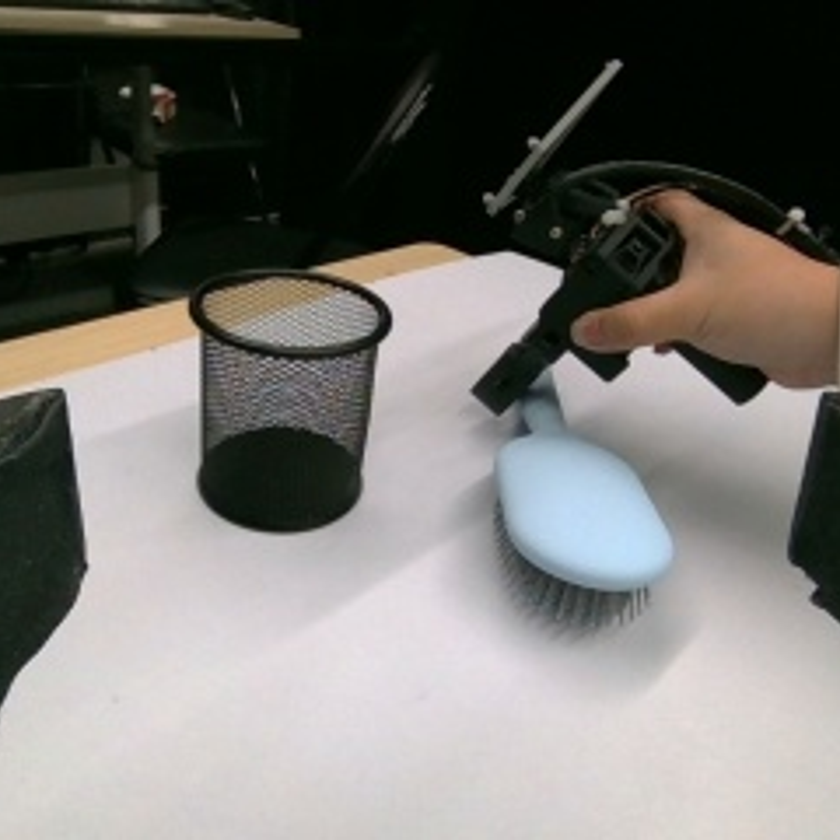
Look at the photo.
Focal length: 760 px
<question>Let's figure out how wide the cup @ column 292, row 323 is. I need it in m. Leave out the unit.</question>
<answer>0.075</answer>
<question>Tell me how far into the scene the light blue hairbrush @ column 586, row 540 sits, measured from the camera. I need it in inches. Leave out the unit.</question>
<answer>12.5</answer>
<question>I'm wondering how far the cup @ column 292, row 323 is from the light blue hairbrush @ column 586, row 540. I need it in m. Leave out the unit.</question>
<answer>0.177</answer>
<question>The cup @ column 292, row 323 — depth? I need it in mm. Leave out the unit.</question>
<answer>383</answer>
